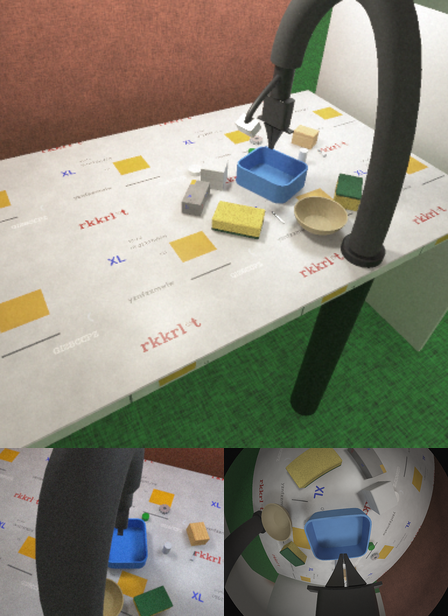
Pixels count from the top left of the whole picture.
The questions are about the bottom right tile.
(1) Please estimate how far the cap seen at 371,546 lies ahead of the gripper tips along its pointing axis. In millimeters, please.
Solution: 86 mm
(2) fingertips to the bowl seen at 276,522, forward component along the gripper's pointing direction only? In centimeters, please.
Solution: 9.7 cm
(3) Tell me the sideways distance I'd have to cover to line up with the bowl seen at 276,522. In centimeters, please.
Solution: left by 20.6 cm
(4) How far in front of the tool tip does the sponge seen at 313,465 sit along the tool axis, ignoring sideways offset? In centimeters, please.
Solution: 7.4 cm
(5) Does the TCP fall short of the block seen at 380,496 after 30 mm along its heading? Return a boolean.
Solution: true
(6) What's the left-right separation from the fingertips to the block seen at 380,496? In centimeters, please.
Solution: right by 7.4 cm
